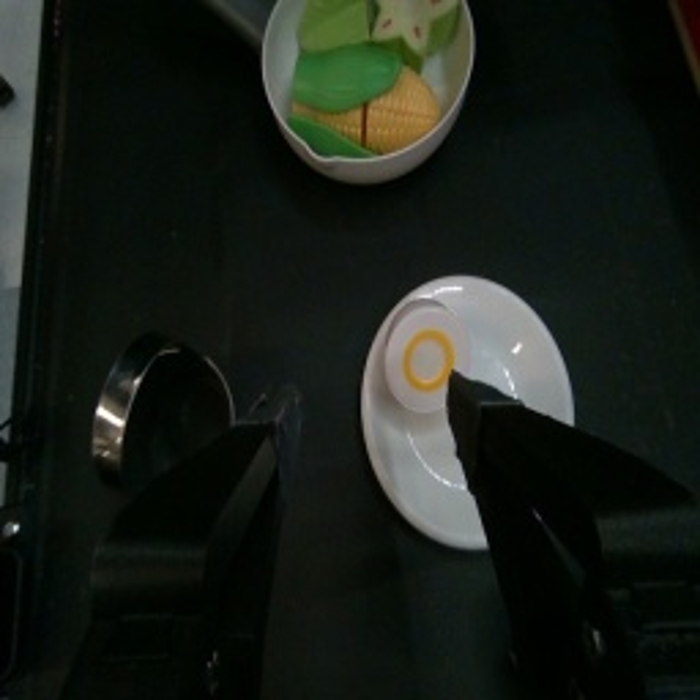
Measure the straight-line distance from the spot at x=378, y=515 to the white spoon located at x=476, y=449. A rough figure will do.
I can't tell, because I don't see any white spoon.
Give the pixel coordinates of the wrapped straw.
I don't see a wrapped straw.
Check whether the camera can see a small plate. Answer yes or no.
Yes.
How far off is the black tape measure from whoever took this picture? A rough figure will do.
I don't see the black tape measure anywhere in the frame.
